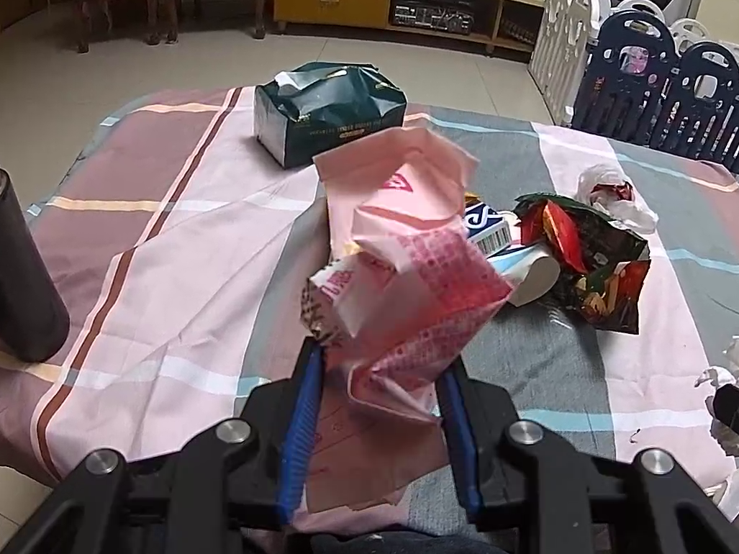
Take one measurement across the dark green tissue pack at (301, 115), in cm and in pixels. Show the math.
Actual size ≈ 16.6 cm
Opposite edges: (255, 135), (387, 80)
Size in the image = √((387 - 255)² + (135 - 80)²) = 143 px
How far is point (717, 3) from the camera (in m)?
1.776
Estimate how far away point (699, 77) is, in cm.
133.4
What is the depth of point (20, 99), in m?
1.688
